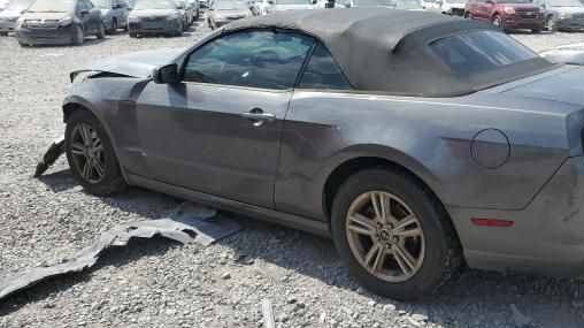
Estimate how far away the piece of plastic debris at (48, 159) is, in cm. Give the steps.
Endpoints: (64, 141), (33, 175)
True size ≈ 42.3 cm
Size in the image = √((64 − 33)² + (175 − 141)²) = 46 px
Focal length ≈ 650 px
Depth = focal length × true size / size in the image = 650 × 42.3 / 46 = 597.7 cm
